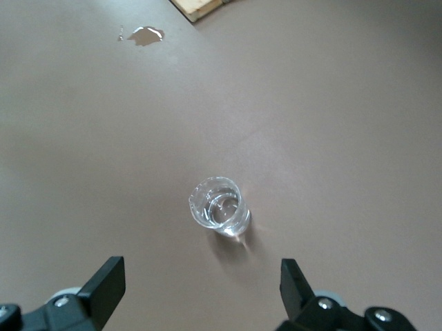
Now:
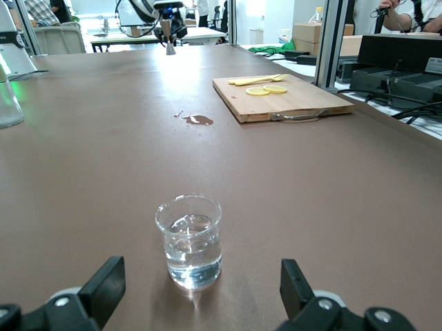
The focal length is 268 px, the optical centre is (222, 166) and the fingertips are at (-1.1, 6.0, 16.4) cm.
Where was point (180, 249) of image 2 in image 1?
[218, 224]
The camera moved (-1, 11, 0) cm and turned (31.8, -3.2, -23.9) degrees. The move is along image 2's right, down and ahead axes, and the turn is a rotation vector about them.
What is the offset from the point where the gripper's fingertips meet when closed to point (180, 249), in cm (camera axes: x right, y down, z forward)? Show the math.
In image 1: (218, 224)
Lens distortion: small
Corrected for the turn = (218, 224) rotated by (-31.8, 3.2, 23.9) degrees = (165, 412)
Shift in y = 412 - 249 = 163 px
Pixels from centre = 412 - 166 = 246 px
Depth = (focal length * move down - pixels from centre * move ahead) / shift = (268 * 11 - 246 * 0) / 163 = (2948 - 0) / 163 = 2948 / 163 = 18.1 cm
Right of the camera = (x - centre x) * depth / focal length = (180 - 222) * 18.1 / 268 = -2.8 cm
Down from the camera = (y - centre y) * depth / focal length = (249 - 166) * 18.1 / 268 = 5.6 cm
From the fingertips = (right, down, depth) - fingertips = (-2.8, 5.6, 18.1) - (-1.1, 6.0, 16.4) = (-1.7, -0.4, 1.7) cm
Between the fingers? no
